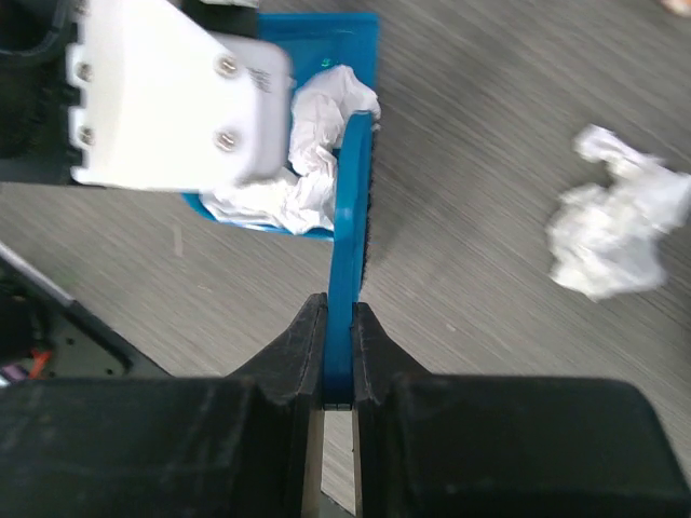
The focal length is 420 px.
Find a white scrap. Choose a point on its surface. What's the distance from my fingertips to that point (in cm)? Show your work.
Where the fingertips would meet: at (339, 309), depth ≈ 14.9 cm
White scrap: at (606, 232), depth ≈ 22.9 cm
Forward = object depth - fingertip depth = 22.9 - 14.9 = 8.0 cm
Right of the fingertips ≈ 14.4 cm
Down from the fingertips ≈ -3.2 cm
Straight-line distance = sqrt(forward^2 + right^2 + down^2) = sqrt(8.0^2 + 14.4^2 + (-3.2)^2) = 16.8 cm
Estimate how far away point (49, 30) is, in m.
0.13
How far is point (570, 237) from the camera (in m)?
0.24
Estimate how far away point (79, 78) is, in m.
0.14
